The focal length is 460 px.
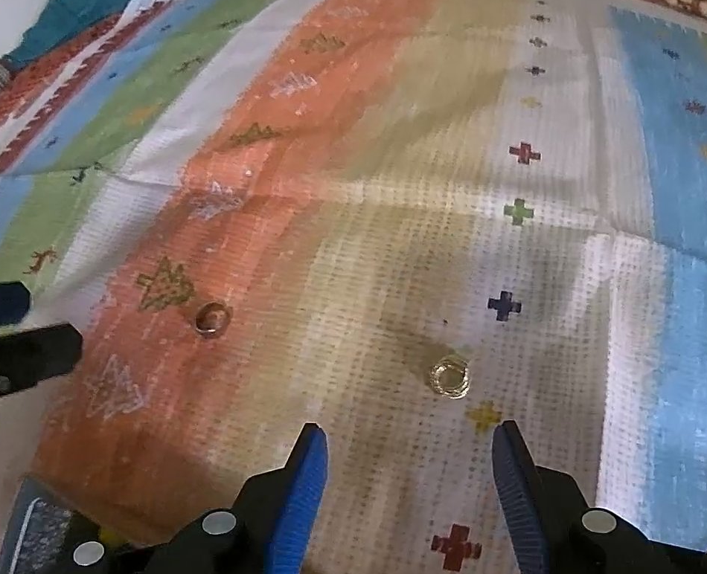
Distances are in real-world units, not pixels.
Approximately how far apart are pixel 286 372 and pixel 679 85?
0.393 meters

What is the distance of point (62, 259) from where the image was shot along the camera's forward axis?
284 millimetres

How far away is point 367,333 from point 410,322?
0.070 feet

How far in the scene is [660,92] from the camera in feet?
0.962

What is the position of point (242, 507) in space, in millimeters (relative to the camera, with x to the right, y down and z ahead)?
(-24, 44, 84)

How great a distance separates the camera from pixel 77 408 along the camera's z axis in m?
0.215

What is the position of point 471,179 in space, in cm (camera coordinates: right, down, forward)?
(6.7, -6.3, 25.5)

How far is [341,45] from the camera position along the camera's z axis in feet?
1.222

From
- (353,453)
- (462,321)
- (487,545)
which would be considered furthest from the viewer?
(462,321)

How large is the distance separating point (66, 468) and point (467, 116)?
1.070 ft

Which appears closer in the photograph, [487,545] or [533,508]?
[533,508]

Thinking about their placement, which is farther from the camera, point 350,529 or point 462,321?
point 462,321

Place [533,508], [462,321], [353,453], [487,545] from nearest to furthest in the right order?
[533,508] → [487,545] → [353,453] → [462,321]

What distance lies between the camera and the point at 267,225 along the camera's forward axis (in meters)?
0.268

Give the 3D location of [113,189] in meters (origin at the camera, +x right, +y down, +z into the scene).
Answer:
(-0.185, -0.077, 0.311)

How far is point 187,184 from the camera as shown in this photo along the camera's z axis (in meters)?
0.300

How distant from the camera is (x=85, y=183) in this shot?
1.063ft

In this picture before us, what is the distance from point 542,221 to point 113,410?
25.0cm

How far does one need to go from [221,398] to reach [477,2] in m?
0.444

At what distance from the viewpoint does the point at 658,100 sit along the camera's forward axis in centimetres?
28.7

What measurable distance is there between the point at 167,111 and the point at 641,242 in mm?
373

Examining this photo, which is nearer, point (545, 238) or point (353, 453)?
point (353, 453)

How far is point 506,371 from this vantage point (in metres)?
0.194
